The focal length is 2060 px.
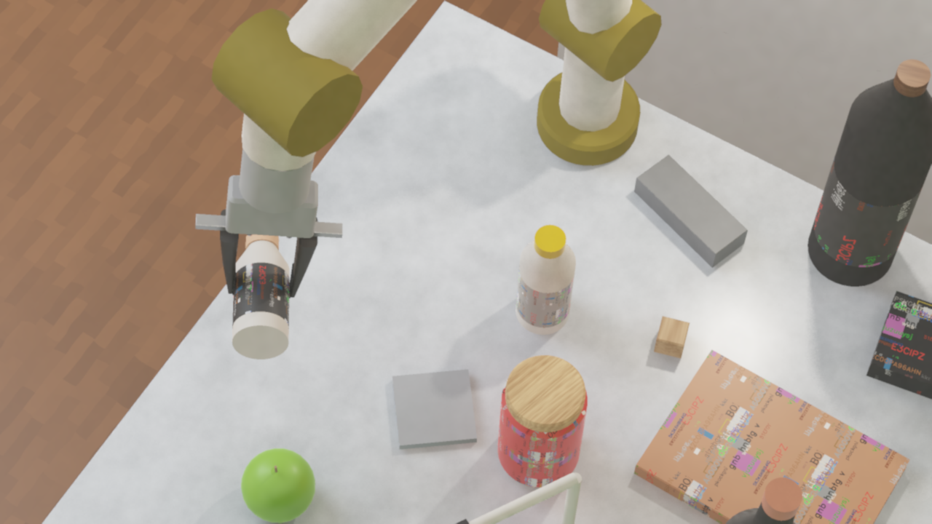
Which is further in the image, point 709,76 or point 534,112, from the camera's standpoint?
point 709,76

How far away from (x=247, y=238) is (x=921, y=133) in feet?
2.031

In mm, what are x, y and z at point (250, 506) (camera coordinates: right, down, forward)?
(-200, 226, 1908)

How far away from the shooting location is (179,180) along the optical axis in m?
2.870

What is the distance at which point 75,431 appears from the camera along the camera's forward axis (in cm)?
267.5

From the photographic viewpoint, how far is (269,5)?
3025mm

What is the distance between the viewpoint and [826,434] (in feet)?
6.486

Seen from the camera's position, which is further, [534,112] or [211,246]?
[211,246]

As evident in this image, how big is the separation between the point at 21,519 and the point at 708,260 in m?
1.022

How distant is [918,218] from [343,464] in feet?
3.317

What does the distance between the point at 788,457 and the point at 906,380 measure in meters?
0.147

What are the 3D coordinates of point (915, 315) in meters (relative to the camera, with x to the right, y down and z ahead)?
(0.444, 0.053, 2.034)

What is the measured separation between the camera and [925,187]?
8.516ft

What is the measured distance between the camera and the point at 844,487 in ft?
6.396

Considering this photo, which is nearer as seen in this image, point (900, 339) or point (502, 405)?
point (502, 405)

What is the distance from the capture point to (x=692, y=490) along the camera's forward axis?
194.5cm

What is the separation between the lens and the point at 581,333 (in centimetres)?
204.8
